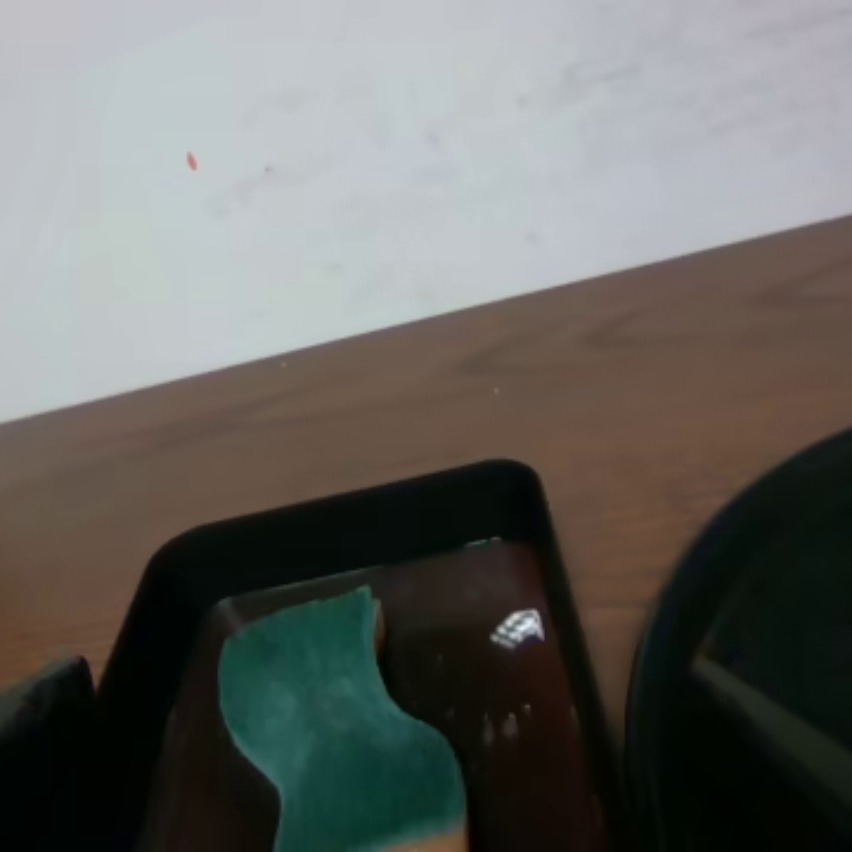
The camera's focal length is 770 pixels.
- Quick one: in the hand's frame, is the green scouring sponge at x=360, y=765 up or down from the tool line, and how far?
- Move the gripper 13.6 cm down.
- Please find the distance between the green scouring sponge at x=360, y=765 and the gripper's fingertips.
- 17.1 cm from the fingertips.
